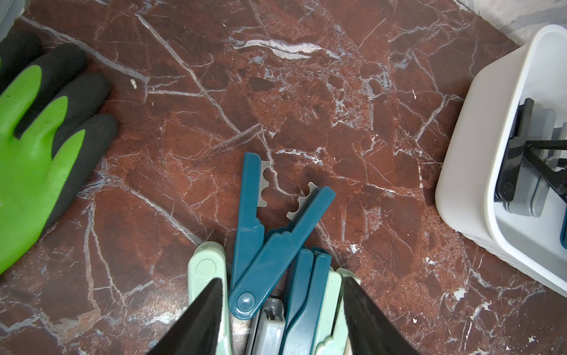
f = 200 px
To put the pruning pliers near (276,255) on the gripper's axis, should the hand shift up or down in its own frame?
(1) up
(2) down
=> (2)
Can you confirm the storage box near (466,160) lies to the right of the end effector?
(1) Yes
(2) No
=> (1)
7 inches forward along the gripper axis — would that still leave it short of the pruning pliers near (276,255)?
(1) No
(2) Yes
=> (1)
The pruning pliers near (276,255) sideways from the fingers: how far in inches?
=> 0.2 inches left.
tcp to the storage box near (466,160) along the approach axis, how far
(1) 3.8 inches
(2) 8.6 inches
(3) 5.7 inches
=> (3)
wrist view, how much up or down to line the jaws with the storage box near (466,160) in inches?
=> 0.1 inches up.
